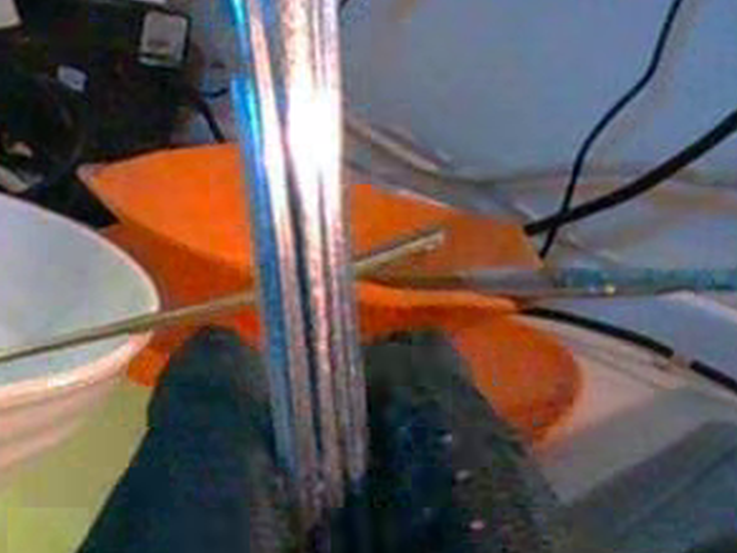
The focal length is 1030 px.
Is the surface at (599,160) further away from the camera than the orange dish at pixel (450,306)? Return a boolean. True
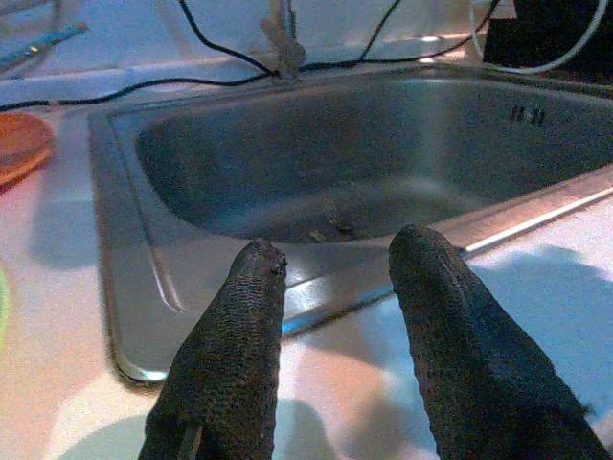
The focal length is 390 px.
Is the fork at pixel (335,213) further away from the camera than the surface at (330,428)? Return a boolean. True
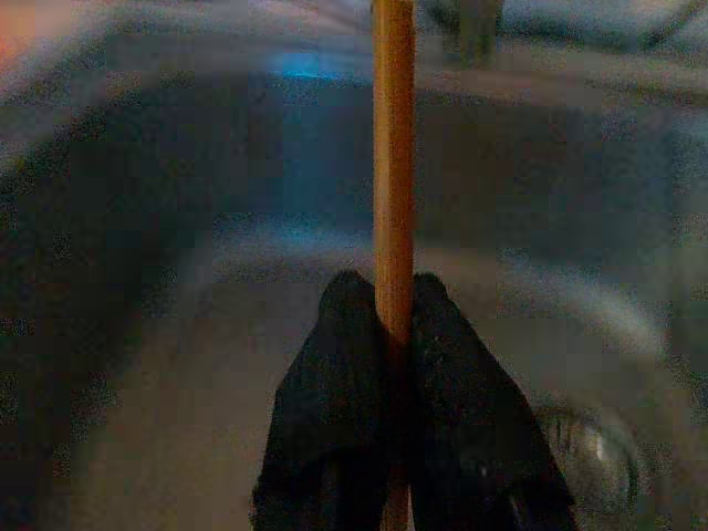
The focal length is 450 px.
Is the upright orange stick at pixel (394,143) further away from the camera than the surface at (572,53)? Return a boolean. False
